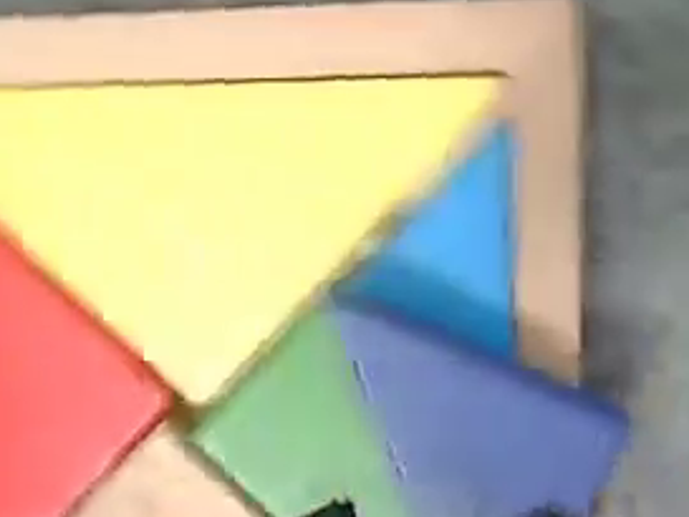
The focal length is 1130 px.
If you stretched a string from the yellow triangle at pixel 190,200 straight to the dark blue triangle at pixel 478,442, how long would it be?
5.5 centimeters or so.
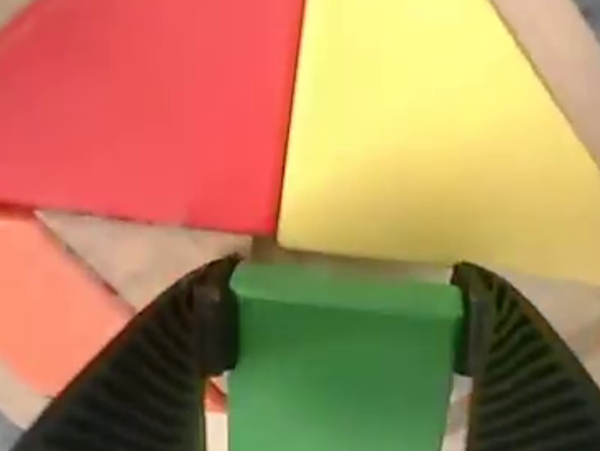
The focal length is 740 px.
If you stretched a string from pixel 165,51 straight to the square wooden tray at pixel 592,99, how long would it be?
6.4 centimeters or so.
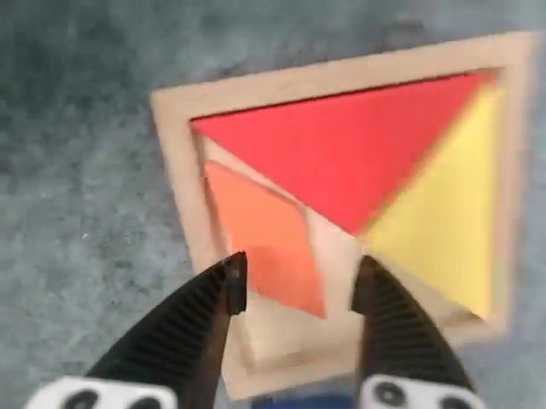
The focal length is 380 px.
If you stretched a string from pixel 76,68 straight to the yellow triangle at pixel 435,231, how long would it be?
13.1 centimeters or so.
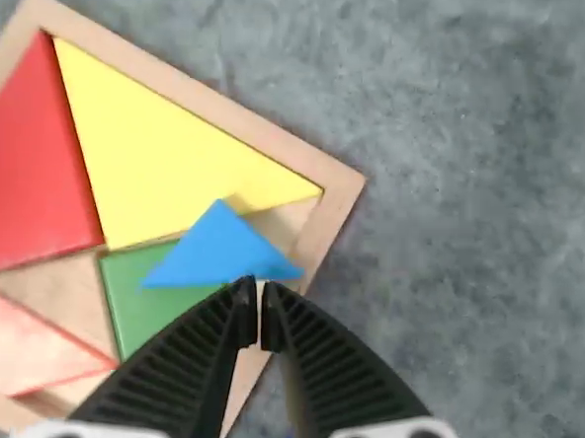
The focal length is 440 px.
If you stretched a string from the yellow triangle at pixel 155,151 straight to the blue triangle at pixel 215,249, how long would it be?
3.6 centimeters or so.
